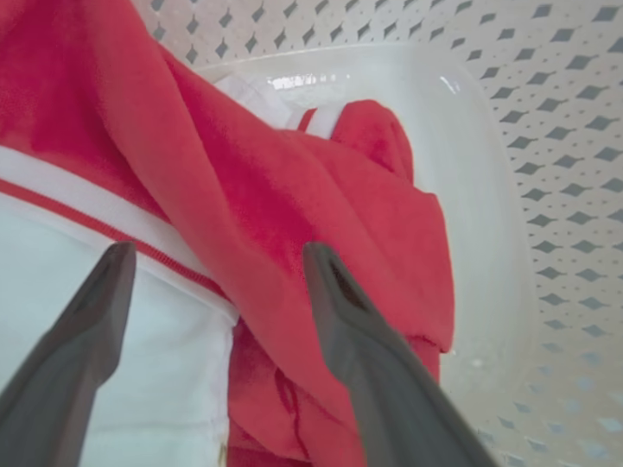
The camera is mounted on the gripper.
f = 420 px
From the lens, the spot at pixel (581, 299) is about 20.5 cm away.
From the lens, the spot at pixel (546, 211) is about 21.3 cm away.
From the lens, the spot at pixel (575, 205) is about 20.1 cm away.
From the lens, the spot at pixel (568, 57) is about 18.0 cm away.
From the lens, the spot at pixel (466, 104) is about 22.5 cm away.
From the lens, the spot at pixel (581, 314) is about 20.6 cm away.
